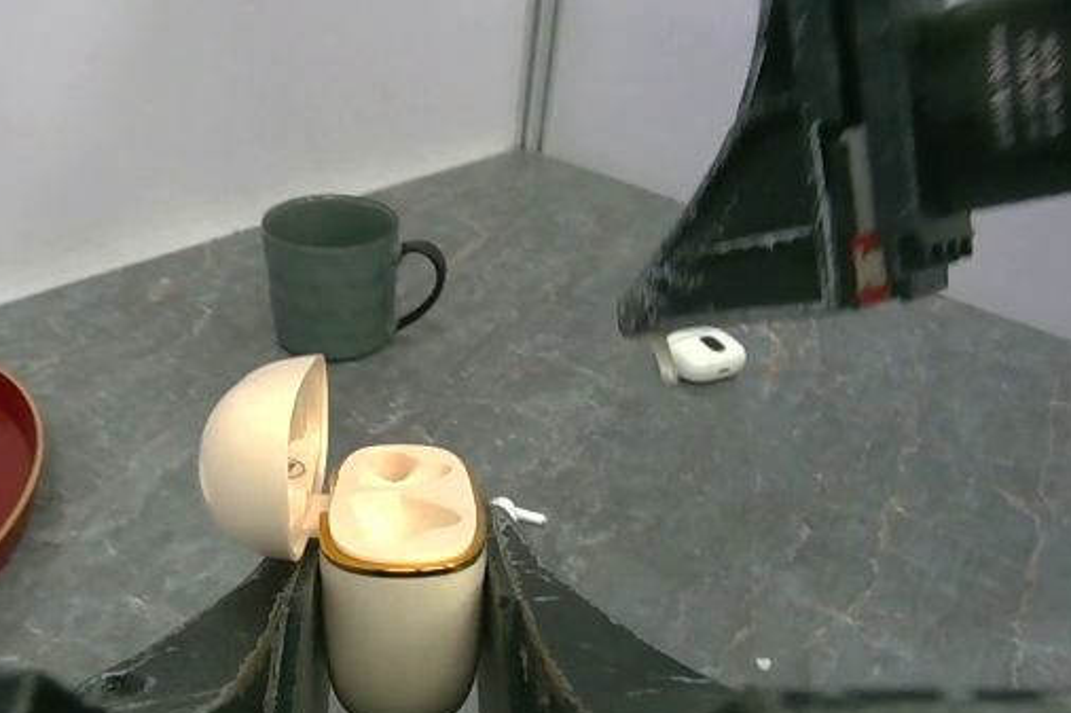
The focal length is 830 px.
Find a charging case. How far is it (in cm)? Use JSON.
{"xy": [398, 517], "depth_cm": 11.5}
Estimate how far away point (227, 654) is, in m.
0.085
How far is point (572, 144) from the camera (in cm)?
95.3
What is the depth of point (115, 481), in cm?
46.2
